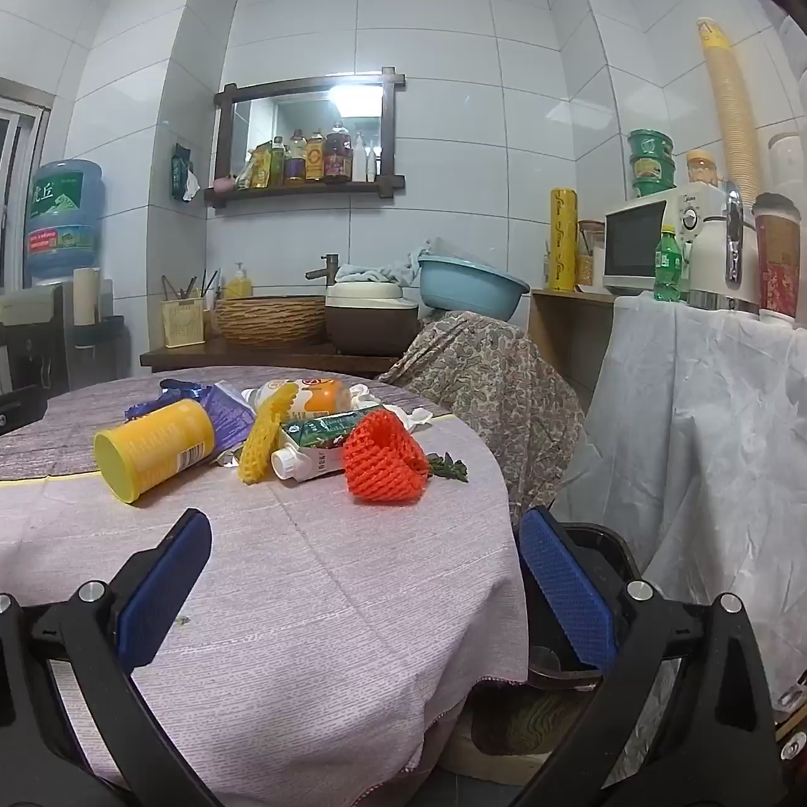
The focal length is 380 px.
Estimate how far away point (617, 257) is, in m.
0.827
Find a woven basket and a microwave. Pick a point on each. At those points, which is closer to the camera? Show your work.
Woven basket: pixel (248, 320), depth ≈ 101.6 cm
Microwave: pixel (631, 225), depth ≈ 73.0 cm
Depths: 73.0 < 101.6
Closer: microwave
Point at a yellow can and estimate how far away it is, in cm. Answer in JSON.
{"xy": [155, 446], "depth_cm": 30.4}
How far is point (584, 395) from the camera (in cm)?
119.8
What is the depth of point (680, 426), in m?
0.425
